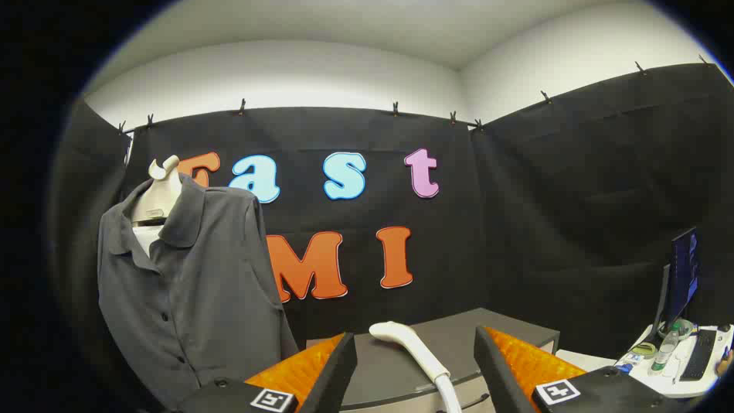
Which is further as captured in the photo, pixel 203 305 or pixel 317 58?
pixel 317 58

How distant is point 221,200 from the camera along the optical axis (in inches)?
16.82

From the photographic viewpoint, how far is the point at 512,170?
4.212 ft

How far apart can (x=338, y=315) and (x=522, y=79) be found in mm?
1950

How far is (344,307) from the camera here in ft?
3.56

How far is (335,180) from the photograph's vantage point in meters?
1.22

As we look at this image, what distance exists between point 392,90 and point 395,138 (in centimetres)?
50.5

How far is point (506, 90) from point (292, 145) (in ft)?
4.69

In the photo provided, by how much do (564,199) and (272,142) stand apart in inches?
57.45

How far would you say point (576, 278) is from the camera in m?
0.85

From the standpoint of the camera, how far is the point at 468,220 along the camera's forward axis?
1447 mm

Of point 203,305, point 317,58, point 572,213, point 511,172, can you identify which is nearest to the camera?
point 203,305

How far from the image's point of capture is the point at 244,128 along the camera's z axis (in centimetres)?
111.0

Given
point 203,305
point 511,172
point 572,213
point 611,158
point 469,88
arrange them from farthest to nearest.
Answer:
point 469,88, point 511,172, point 572,213, point 611,158, point 203,305

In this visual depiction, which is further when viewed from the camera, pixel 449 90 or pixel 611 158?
pixel 449 90

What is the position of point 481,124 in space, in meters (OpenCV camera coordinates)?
(0.806, -0.721, 1.638)

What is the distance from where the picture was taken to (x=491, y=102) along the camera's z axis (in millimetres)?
1525

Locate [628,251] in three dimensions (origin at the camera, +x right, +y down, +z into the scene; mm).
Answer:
(1099, 185, 622)

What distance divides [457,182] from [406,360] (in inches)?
50.79

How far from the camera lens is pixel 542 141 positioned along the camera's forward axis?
108.7 centimetres

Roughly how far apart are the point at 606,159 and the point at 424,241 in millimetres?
1077

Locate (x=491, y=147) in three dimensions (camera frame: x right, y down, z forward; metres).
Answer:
(0.775, -0.457, 1.444)

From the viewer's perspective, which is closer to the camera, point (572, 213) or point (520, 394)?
point (520, 394)
